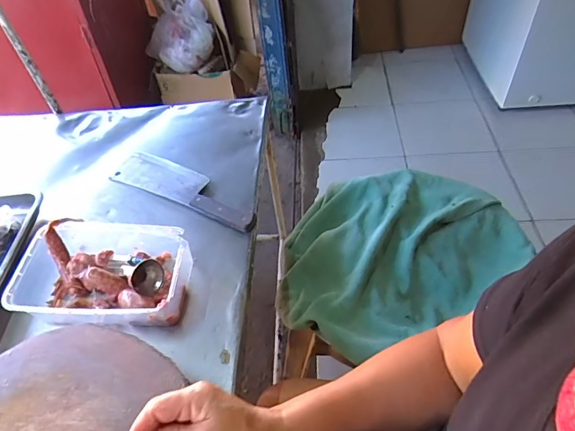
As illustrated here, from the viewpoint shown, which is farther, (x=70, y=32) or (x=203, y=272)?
(x=70, y=32)

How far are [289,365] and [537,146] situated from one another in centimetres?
145.7

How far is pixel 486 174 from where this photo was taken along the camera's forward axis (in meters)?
1.725

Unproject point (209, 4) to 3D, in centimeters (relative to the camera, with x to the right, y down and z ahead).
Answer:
(-30.8, -83.2, 164.9)

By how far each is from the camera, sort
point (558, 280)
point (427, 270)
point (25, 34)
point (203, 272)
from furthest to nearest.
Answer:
1. point (25, 34)
2. point (427, 270)
3. point (203, 272)
4. point (558, 280)

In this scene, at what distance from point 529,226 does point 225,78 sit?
4.256 ft

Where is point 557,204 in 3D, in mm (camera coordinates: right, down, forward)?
(1045, -44, 1621)

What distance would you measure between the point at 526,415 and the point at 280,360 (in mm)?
883

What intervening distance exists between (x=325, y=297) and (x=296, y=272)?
0.077 metres

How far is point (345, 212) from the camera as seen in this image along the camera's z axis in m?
0.858

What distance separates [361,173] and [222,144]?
92.1 cm

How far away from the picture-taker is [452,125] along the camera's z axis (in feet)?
5.920

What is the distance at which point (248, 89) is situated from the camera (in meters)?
1.864

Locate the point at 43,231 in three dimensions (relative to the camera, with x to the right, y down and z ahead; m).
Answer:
(-0.390, 0.026, 0.668)

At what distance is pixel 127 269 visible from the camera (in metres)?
0.669

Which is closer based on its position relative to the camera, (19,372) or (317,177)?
(19,372)

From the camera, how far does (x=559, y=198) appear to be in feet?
5.329

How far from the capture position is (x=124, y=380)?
489 millimetres

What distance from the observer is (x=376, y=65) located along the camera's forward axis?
1.937 metres

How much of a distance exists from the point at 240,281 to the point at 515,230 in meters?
0.528

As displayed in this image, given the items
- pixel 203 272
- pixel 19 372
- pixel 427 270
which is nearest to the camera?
pixel 19 372

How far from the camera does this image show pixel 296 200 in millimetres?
1717

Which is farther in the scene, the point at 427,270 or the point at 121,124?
the point at 121,124
